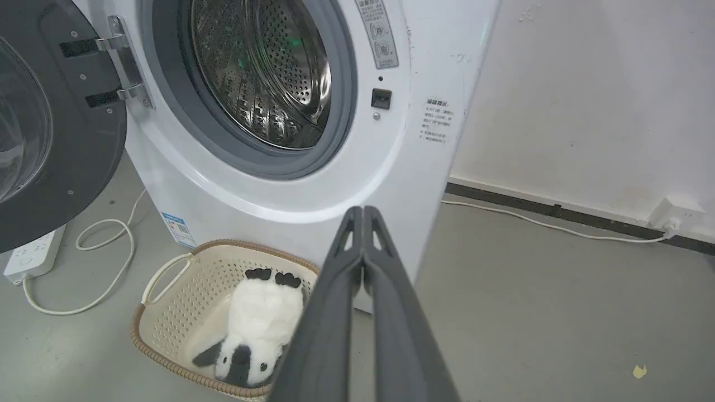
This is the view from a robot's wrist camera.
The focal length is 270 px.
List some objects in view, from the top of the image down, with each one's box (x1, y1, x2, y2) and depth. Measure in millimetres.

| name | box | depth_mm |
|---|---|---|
| white washing machine | [0, 0, 499, 280] | 615 |
| beige laundry basket | [131, 240, 318, 401] | 494 |
| black and white plush toy | [193, 269, 304, 387] | 487 |

